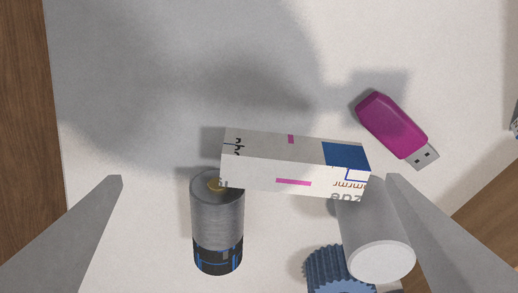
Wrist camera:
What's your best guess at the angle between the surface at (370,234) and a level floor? Roughly 90 degrees
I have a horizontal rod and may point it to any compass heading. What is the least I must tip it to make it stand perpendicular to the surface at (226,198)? Roughly 0 degrees
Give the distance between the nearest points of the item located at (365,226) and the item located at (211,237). Roughly 45 mm
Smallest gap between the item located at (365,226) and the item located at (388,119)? Roughly 15 mm
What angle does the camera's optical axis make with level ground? Roughly 55 degrees
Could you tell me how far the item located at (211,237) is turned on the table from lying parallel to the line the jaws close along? Roughly 87 degrees
